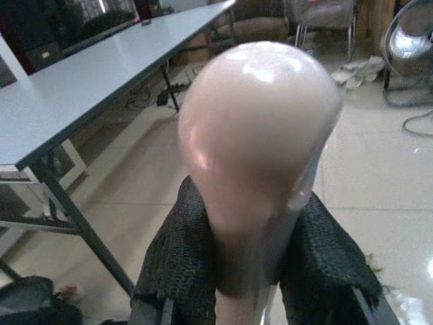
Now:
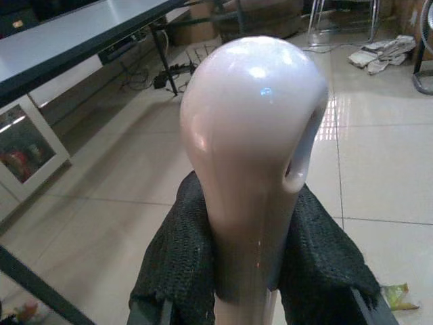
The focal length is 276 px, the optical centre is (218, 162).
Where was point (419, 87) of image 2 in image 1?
[389, 100]
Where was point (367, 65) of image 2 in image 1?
[345, 82]
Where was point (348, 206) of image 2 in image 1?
[329, 199]
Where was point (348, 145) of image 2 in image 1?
[330, 150]
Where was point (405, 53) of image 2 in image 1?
[377, 72]
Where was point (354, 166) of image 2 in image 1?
[335, 167]
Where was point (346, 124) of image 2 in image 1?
hidden
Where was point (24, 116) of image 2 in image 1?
hidden
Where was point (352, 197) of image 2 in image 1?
[333, 192]
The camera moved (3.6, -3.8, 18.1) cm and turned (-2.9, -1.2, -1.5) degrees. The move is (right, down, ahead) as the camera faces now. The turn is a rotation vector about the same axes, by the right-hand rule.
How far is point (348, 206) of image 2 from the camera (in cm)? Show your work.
In image 1: (329, 199)
Lens distortion: small
Without the rotation = (329, 199) rotated by (2.9, 1.2, 1.5) degrees = (334, 188)
Disparity in y = 188 - 206 = -18 px
Pixels from centre = 188 - 162 = 26 px
Depth = (focal length * move down - pixels from centre * move ahead) / disparity = (276 * (-3.8) - 26 * 18.1) / (-18) = (-1048.8 - 470.6) / (-18) = -1519.4 / (-18) = 84.4 cm
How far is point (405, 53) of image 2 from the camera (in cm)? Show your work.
In image 1: (377, 72)
Lens distortion: small
Without the rotation = (377, 72) rotated by (2.9, 1.2, 1.5) degrees = (390, 59)
Disparity in x = 390 - 405 = -15 px
Pixels from centre = 390 - 218 = 172 px
Depth = (focal length * move right - pixels from centre * move ahead) / disparity = (276 * 3.6 - 172 * 18.1) / (-15) = (993.6 - 3113.2) / (-15) = -2119.6 / (-15) = 141.3 cm
